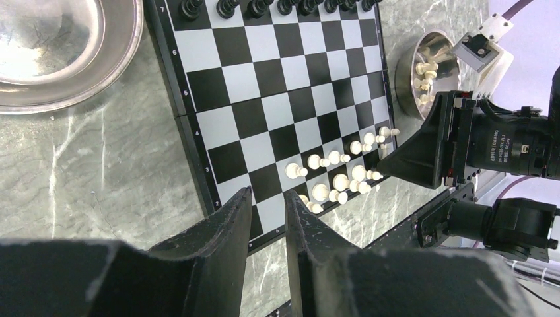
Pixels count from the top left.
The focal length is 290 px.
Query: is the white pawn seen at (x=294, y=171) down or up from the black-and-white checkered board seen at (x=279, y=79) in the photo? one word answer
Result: down
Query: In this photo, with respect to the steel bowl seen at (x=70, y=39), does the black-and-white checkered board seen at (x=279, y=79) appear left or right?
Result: right
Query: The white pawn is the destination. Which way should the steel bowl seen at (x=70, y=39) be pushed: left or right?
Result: right
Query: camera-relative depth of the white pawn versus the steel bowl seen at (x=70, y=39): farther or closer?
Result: farther
